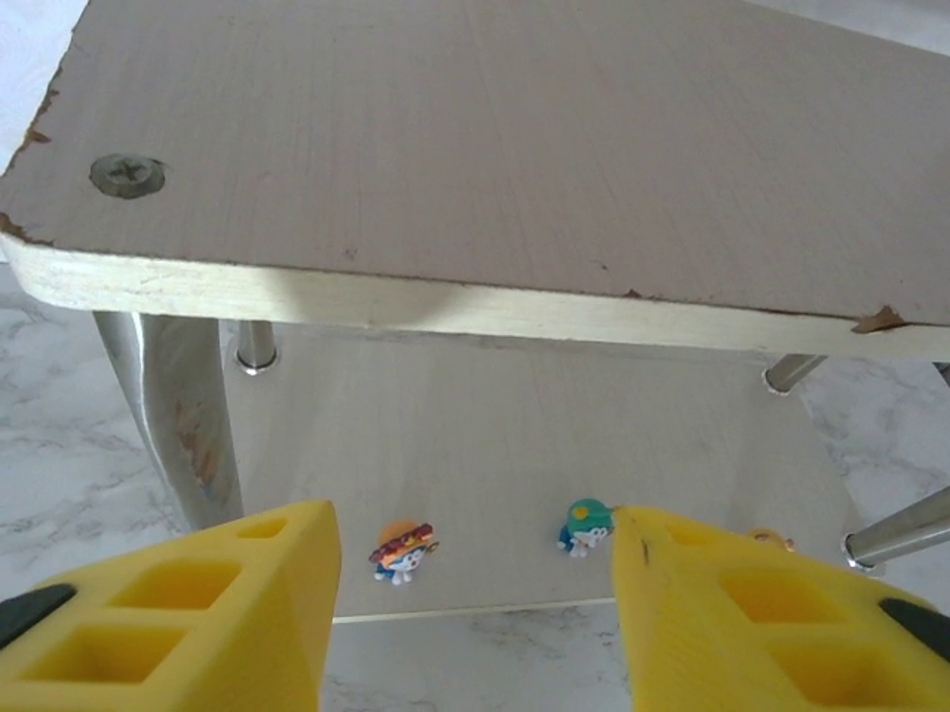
If you rotated this photo by 180 degrees, would the thin silver leg near <166, 356> be the lower of the two, compared with the teal-topped figurine near <588, 525>?
Yes.
Held up as a printed transparency and seen from its printed side, which side of the thin silver leg near <166, 356> would the teal-topped figurine near <588, 525> be on, left or right?
Right.
By the rule that equal-sized things look smaller with distance, which of two equal-sized objects at these positions would seem largest, the teal-topped figurine near <588, 525> or the thin silver leg near <166, 356>?
The thin silver leg.
Of the thin silver leg near <166, 356> or the teal-topped figurine near <588, 525>, which one would someone be wrong to call the one on the right in this photo?
The thin silver leg.
If this photo were rotated 180 degrees, which would then sit nearer the top edge, the teal-topped figurine near <588, 525> or the thin silver leg near <166, 356>?
The teal-topped figurine.
For the teal-topped figurine near <588, 525> and the thin silver leg near <166, 356> to be equally far from the camera by moving only the teal-topped figurine near <588, 525>, should the teal-topped figurine near <588, 525> go away from the camera or toward the camera?
Toward the camera.
